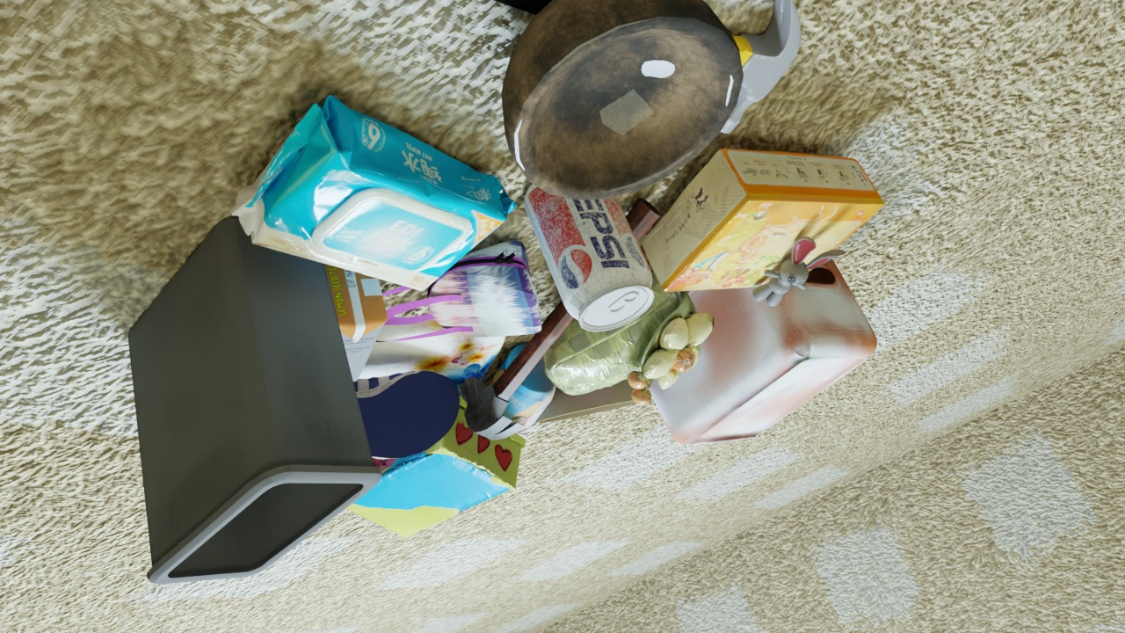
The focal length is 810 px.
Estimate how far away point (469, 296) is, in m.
0.749
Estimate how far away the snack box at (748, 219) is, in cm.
81.4
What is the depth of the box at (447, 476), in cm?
99.1
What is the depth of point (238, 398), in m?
0.590
